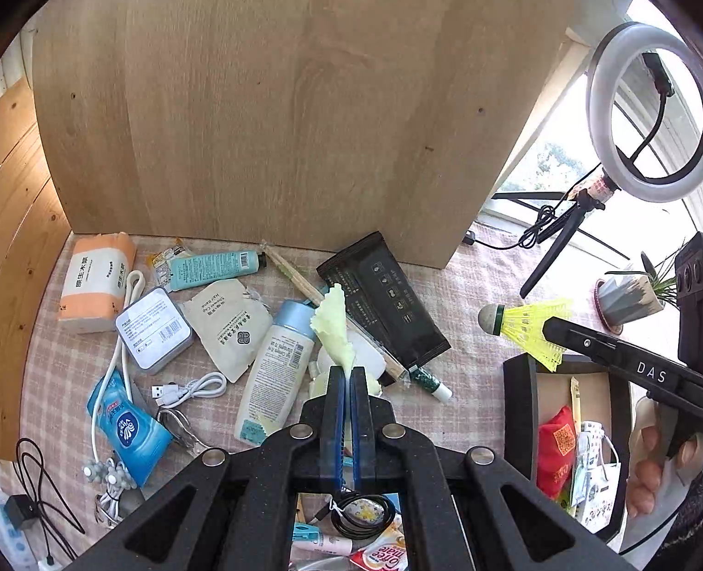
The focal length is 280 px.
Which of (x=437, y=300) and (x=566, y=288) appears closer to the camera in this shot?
(x=437, y=300)

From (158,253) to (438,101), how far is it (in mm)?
328

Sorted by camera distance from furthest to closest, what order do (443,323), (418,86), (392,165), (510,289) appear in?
1. (510,289)
2. (443,323)
3. (392,165)
4. (418,86)

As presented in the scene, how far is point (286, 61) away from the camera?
16.8cm

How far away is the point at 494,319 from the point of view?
8.30 inches

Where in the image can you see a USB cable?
(192, 389)

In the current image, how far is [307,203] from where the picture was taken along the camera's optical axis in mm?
277

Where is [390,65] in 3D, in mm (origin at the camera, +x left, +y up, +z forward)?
(-32, 176, 173)

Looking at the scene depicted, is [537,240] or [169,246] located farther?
[537,240]

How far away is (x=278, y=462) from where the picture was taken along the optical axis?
0.203 feet

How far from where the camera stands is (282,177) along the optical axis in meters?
0.25

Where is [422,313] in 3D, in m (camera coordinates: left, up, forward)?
(-0.071, -0.028, 0.275)

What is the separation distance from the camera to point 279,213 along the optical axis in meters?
0.28

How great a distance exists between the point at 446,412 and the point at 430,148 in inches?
10.48

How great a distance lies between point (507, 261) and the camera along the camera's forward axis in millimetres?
392

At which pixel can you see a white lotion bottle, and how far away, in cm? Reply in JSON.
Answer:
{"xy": [277, 373], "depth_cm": 23.0}

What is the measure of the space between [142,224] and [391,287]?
0.31 metres

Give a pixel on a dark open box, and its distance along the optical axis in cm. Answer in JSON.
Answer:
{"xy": [519, 416], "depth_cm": 25.5}

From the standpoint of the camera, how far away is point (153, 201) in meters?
0.25

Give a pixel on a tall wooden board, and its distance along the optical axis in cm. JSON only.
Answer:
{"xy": [279, 117], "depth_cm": 20.6}

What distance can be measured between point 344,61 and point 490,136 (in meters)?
0.15

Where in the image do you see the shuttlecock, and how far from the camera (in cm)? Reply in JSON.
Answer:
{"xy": [526, 327], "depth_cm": 19.5}

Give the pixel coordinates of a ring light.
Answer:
(653, 113)
